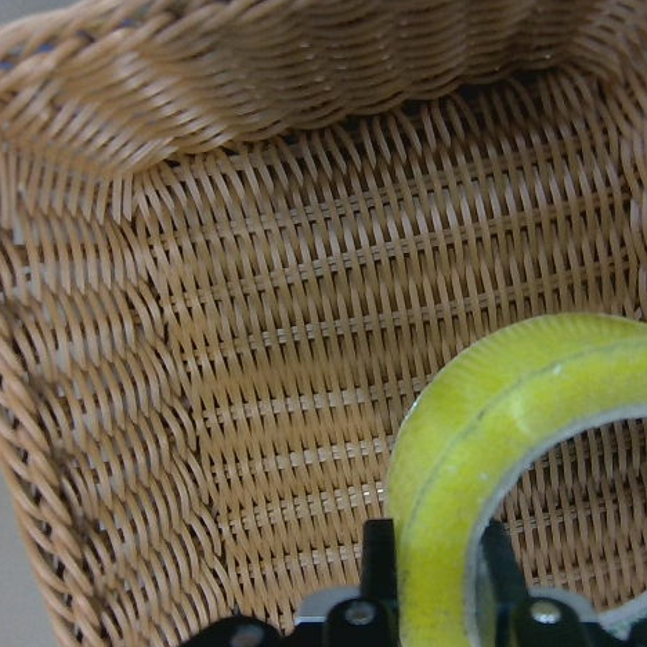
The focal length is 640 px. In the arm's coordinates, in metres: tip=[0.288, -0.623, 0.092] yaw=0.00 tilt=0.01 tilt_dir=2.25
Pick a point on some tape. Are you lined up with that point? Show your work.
Tape: at (549, 378)
Going straight down, the gripper lands at: (432, 561)
Error right in the image ≈ 0.022 m
Error up in the image ≈ 0.051 m
Image right, in the arm's axes = (cos(yaw), sin(yaw)) = (cos(0.00), sin(0.00)) = (1.000, 0.000)
Image up, in the arm's axes = (-sin(yaw), cos(yaw)) = (0.000, 1.000)
Move = error right × image right + error up × image up = 0.022 × (1.000, 0.000) + 0.051 × (0.000, 1.000) = (0.022, 0.051) m
Target = tip + move = (0.288, -0.623) + (0.022, 0.051) = (0.310, -0.572) m
Length of the move = √(0.022² + 0.051²) = 0.056 m
Lined up (within 0.02 m)? 0.056 ≥ 0.02, so no
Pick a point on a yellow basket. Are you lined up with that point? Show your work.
Yellow basket: at (230, 219)
Going straight down, the gripper lands at: (432, 561)
Error right in the image ≈ -0.066 m
Error up in the image ≈ 0.092 m
Image right, in the arm's axes = (cos(yaw), sin(yaw)) = (cos(0.00), sin(0.00)) = (1.000, 0.000)
Image up, in the arm's axes = (-sin(yaw), cos(yaw)) = (0.000, 1.000)
Move = error right × image right + error up × image up = -0.066 × (1.000, 0.000) + 0.092 × (0.000, 1.000) = (-0.066, 0.092) m
Target = tip + move = (0.288, -0.623) + (-0.066, 0.092) = (0.222, -0.531) m
Length of the move = √((-0.066)² + 0.092²) = 0.113 m
Lined up (within 0.02 m)? 0.113 ≥ 0.02, so no
